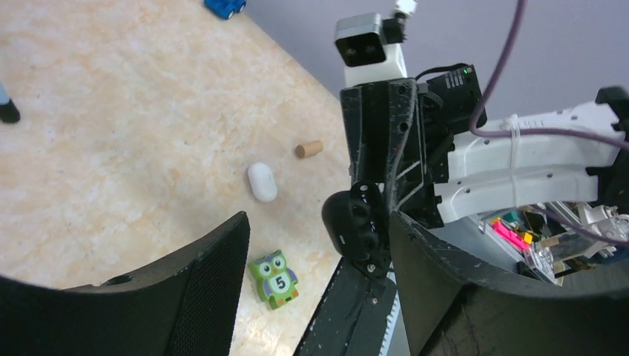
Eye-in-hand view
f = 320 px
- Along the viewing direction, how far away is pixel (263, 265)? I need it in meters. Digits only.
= 0.43
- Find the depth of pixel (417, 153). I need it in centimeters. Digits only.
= 30
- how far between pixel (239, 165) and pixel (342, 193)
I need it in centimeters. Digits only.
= 32
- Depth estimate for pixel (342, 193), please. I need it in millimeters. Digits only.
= 238
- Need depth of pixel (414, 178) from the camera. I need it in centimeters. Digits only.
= 31
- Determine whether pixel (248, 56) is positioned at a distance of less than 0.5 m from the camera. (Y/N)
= N
